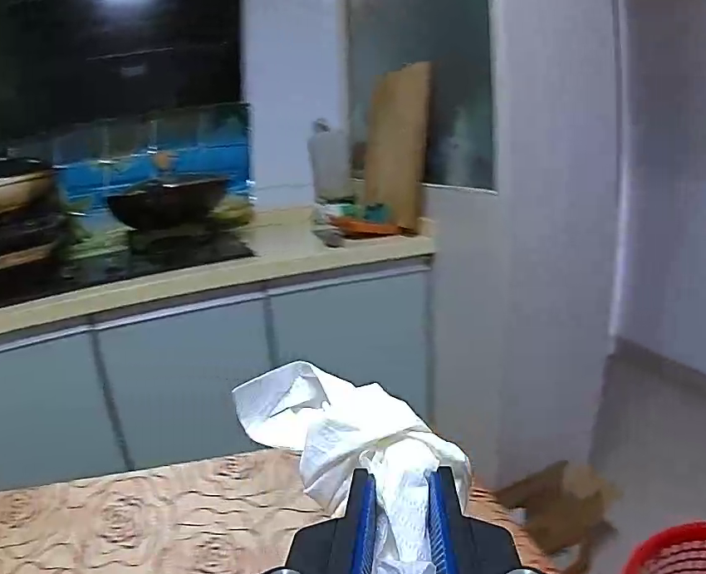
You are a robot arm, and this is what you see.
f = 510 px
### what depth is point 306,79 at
1.50 metres

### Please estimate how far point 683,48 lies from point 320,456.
2.35 metres

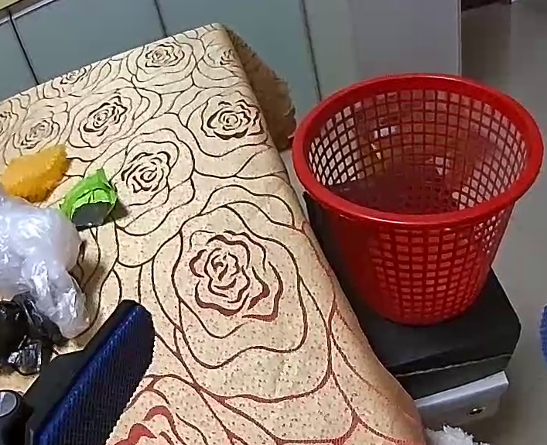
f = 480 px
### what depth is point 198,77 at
0.52 metres

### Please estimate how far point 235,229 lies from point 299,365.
0.12 metres

